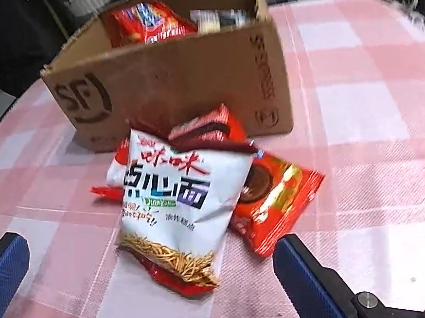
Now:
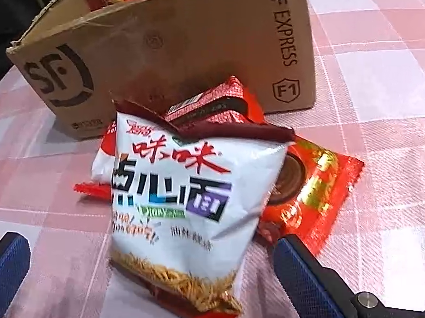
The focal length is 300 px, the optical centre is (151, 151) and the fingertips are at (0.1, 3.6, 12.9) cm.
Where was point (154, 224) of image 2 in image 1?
[154, 212]
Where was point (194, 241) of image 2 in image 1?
[182, 224]
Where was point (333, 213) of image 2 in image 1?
[295, 214]
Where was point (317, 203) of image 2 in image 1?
[281, 205]
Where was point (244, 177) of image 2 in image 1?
[219, 178]
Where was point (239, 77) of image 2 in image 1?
[227, 106]
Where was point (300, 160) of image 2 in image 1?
[269, 171]
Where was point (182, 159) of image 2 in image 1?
[176, 164]
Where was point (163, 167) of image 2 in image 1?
[162, 170]
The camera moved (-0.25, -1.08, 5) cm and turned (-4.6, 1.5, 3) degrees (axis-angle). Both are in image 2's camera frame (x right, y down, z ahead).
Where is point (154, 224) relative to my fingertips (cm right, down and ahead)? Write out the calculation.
Match in image 1: (154, 212)
Lens distortion: small
Without the rotation = (154, 212) rotated by (4.6, -1.5, -3) degrees = (149, 187)
Parallax in y = 187 - 224 = -37 px
Pixels from centre = 187 - 151 = 36 px
Depth = (focal length * move down - pixels from centre * move ahead) / parallax = (300 * (-1.08) - 36 * 5) / (-37) = (-324 - 180) / (-37) = -504 / (-37) = 13.6 cm
Right of the camera = (x - centre x) * depth / focal length = (154 - 151) * 13.6 / 300 = 0.1 cm
Down from the camera = (y - centre y) * depth / focal length = (224 - 151) * 13.6 / 300 = 3.3 cm
From the fingertips = (right, down, depth) - fingertips = (0.1, 3.3, 13.6) - (0.1, 3.6, 12.9) = (0.0, -0.3, 0.7) cm
Between the fingers? maybe
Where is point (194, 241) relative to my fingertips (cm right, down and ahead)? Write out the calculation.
Match in image 1: (182, 224)
Lens distortion: small
Without the rotation = (182, 224) rotated by (4.6, -1.5, -3) degrees = (177, 197)
Parallax in y = 197 - 241 = -44 px
Pixels from centre = 197 - 151 = 46 px
Depth = (focal length * move down - pixels from centre * move ahead) / parallax = (300 * (-1.08) - 46 * 5) / (-44) = (-324 - 230) / (-44) = -554 / (-44) = 12.6 cm
Right of the camera ~ 1.9 cm
Down from the camera ~ 3.9 cm
From the fingertips = (right, down, depth) - fingertips = (1.9, 3.9, 12.6) - (0.1, 3.6, 12.9) = (1.8, 0.3, -0.3) cm
Between the fingers? yes
